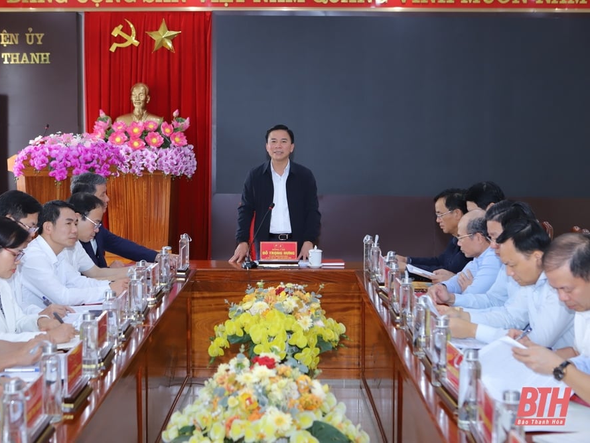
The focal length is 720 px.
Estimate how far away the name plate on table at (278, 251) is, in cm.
399.0
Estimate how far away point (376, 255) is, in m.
3.59
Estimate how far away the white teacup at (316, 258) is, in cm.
387.9
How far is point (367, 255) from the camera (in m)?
3.83
